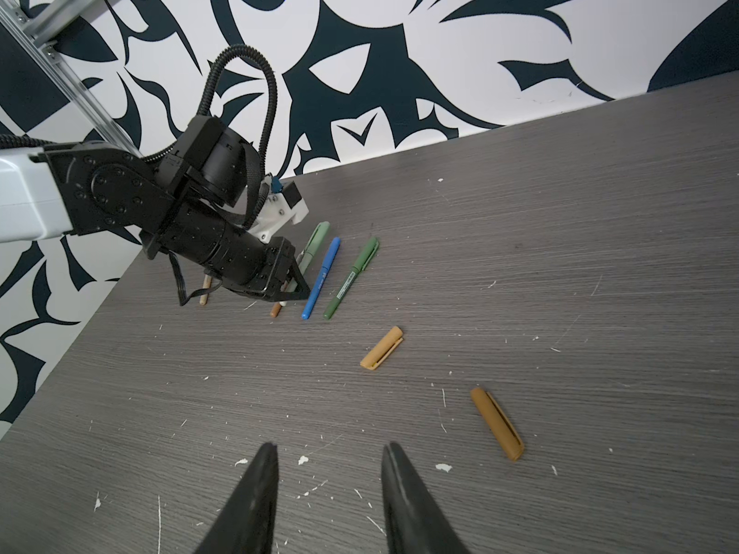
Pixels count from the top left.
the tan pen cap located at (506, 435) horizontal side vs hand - right
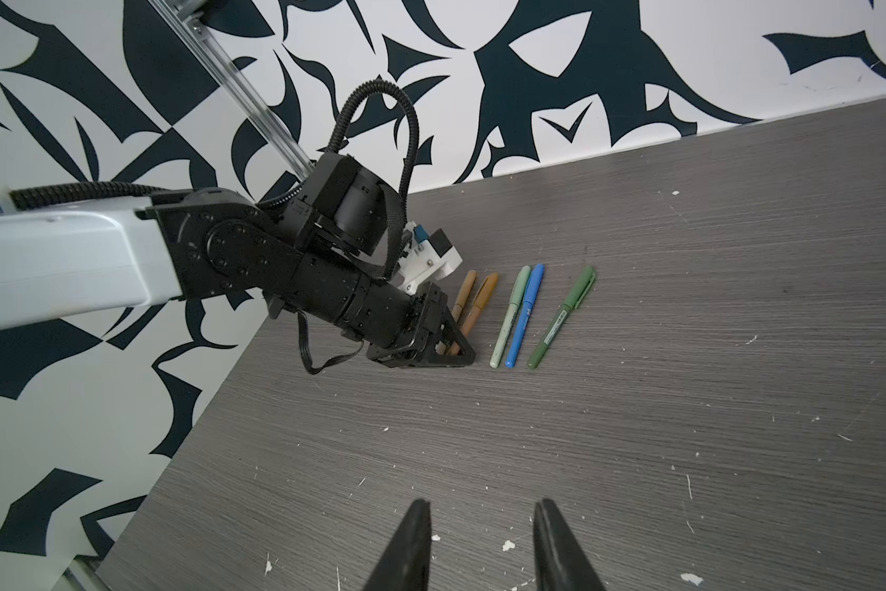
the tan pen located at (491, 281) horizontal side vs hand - right
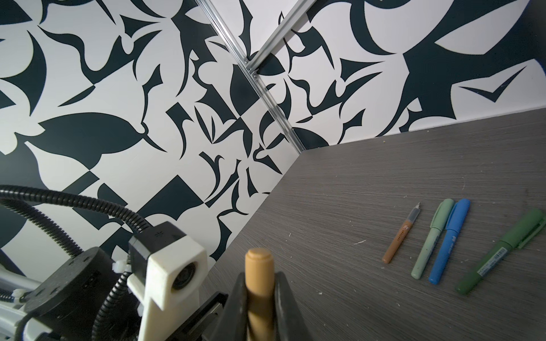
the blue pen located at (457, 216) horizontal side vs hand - right
